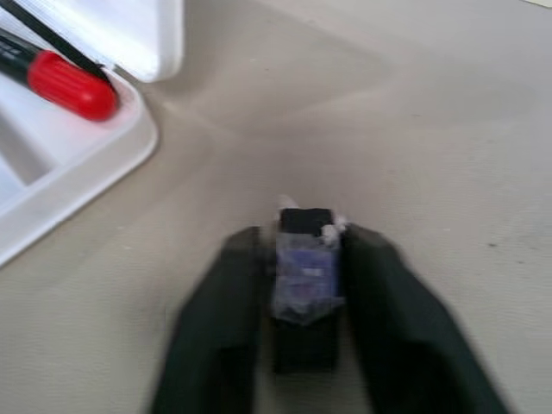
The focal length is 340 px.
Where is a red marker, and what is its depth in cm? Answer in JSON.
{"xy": [40, 69], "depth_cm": 12.1}
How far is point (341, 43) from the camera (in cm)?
14.8
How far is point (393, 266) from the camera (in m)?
0.073
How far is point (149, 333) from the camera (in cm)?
8.8
